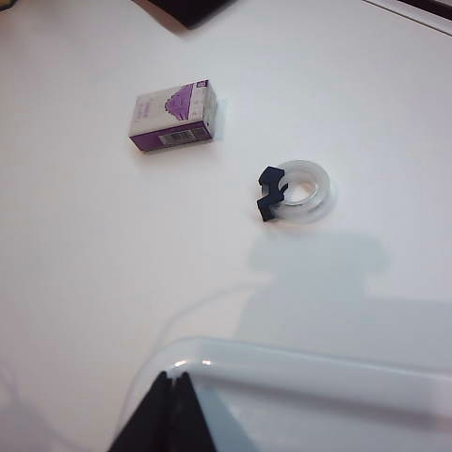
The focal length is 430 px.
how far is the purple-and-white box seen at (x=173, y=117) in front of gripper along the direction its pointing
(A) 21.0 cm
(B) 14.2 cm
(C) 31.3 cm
C
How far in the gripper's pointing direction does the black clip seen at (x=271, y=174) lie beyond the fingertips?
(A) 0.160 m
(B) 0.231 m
B
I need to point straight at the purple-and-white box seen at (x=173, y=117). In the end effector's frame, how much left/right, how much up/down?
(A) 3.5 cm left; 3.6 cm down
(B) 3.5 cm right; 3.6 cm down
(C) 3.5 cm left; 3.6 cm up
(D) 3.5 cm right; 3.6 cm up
A
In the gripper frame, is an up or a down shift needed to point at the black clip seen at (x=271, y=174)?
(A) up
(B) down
B
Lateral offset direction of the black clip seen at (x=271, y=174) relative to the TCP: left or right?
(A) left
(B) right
B
